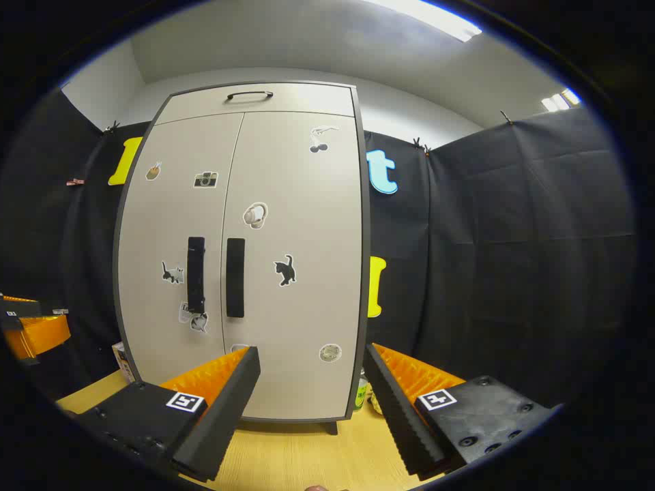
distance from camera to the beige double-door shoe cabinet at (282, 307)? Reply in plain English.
Looks like 349mm.

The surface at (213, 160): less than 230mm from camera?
No.

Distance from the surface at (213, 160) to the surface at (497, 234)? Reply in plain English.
My estimate is 995mm.

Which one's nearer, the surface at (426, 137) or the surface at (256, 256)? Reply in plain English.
The surface at (256, 256) is closest.

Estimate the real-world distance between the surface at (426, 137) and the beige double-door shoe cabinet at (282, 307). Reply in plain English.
Around 1605mm.

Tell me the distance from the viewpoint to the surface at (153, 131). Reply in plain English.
That's 354mm.

